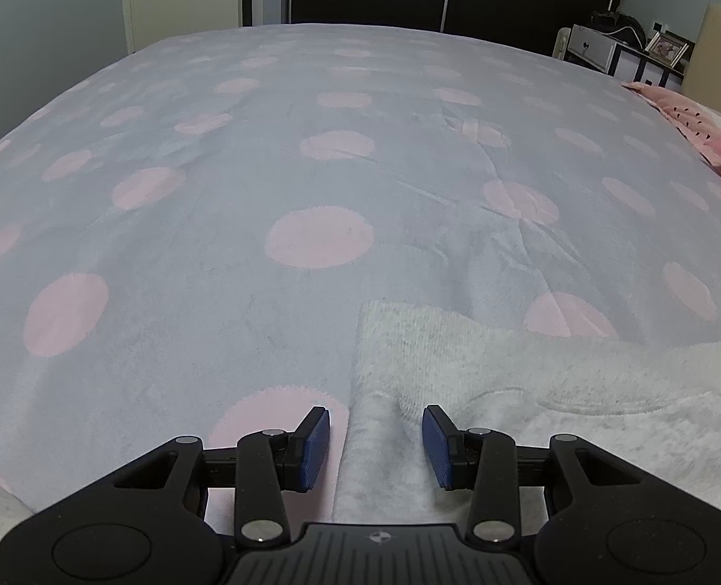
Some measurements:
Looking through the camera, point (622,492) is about 5.8 centimetres away.
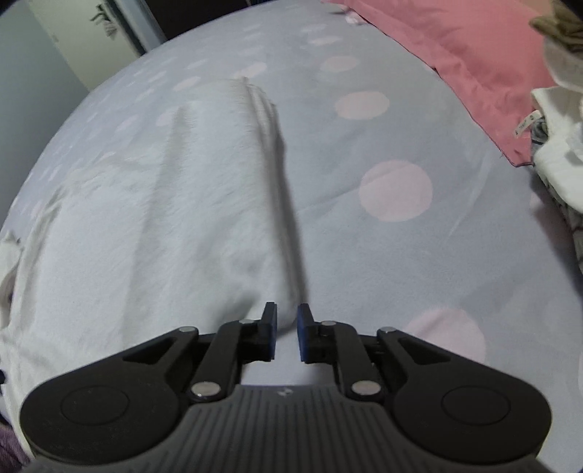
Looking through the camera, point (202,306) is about 19.0 centimetres away.
